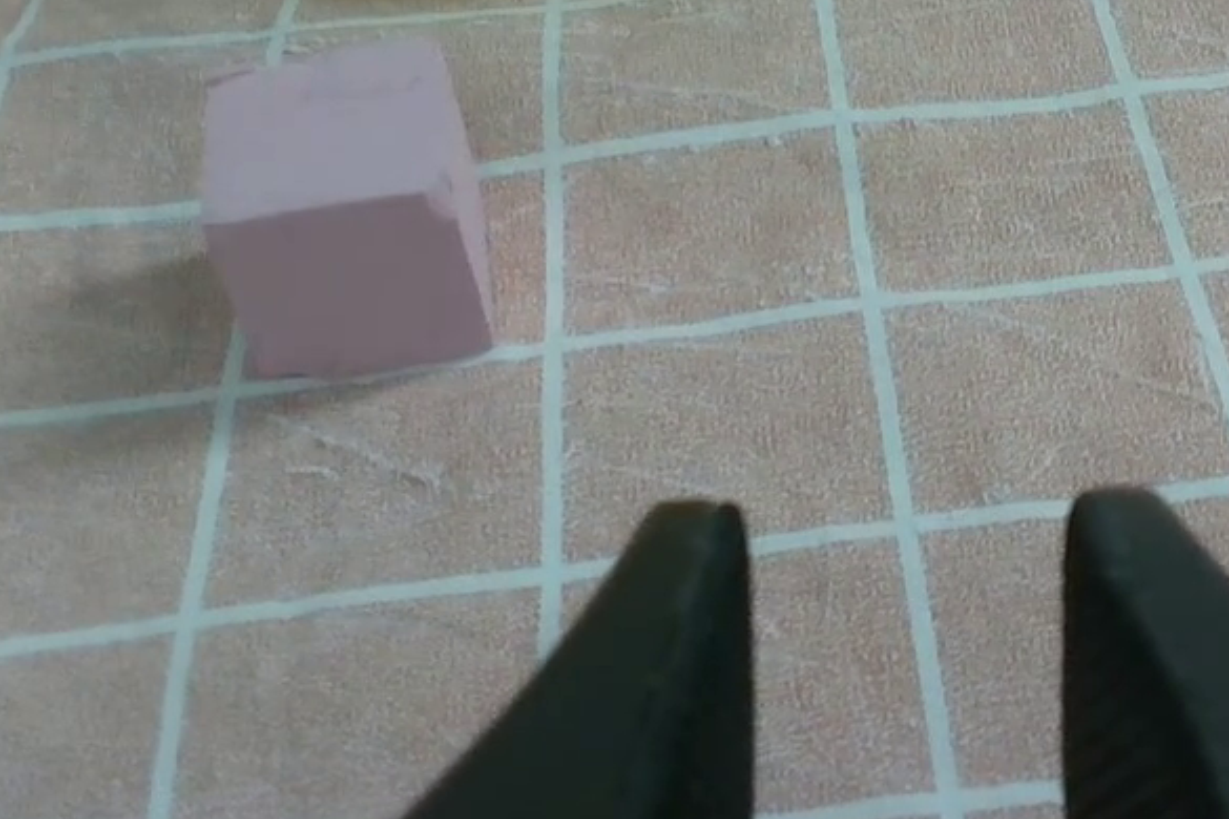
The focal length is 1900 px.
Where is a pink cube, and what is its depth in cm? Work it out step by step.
Position in the image: (337, 156)
Edges: (317, 55), (368, 372)
Span in the image = sqrt((368 - 317)**2 + (372 - 55)**2) = 321 px
Actual span ~ 4.8 cm
Distance = focal length * actual span / span in the image = 1900 * 4.8 / 321 = 28.4 cm
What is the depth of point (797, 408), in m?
0.273
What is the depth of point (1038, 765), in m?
0.231
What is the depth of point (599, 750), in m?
0.085
